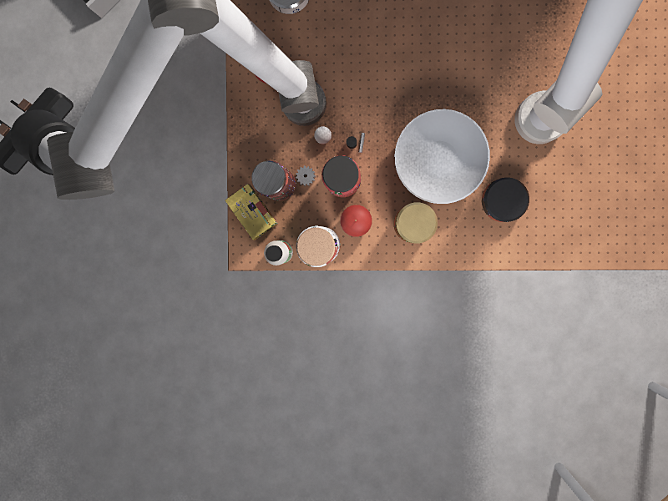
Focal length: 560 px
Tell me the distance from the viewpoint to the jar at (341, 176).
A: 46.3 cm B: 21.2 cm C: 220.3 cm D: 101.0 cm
D
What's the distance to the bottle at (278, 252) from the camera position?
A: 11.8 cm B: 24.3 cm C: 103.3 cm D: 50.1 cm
C
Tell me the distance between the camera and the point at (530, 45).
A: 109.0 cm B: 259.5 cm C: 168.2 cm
A
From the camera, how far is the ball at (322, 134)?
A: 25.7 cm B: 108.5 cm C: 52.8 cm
B
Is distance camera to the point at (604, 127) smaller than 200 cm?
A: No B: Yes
B
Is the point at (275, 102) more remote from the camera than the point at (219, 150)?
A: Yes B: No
B
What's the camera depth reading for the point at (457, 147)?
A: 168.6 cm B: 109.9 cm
B
